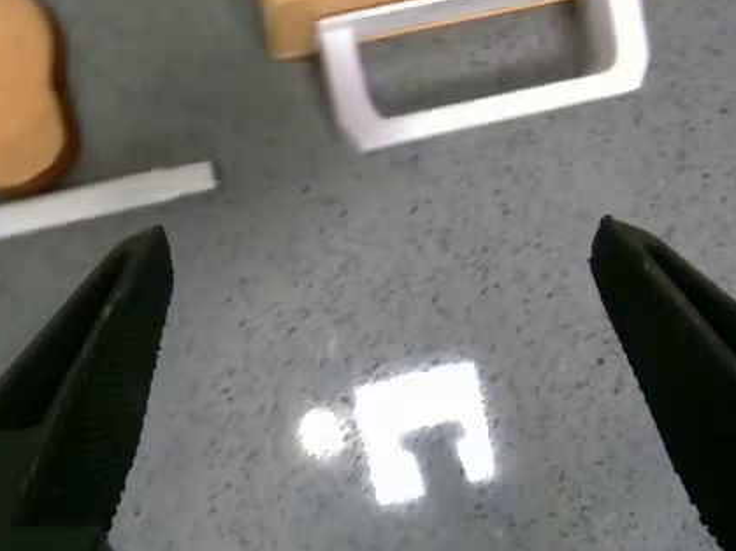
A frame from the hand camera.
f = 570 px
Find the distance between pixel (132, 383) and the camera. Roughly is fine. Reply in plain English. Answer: Pixel (132, 383) sits about 94 mm away.
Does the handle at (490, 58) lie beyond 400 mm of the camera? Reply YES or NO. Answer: NO
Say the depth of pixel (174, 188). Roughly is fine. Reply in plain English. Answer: 272 mm or so.
